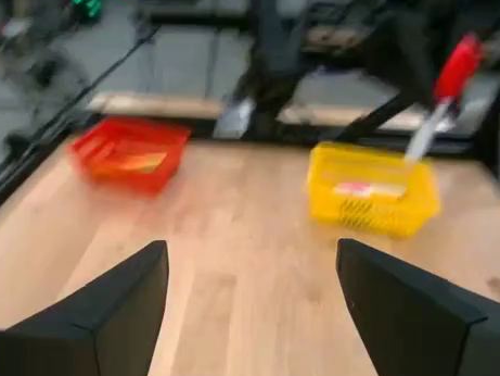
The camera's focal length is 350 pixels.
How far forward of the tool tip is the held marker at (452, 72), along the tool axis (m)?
0.156 m

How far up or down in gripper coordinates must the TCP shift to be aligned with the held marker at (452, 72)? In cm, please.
Up 5.0 cm

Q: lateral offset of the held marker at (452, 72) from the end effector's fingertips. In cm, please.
Right 15.2 cm

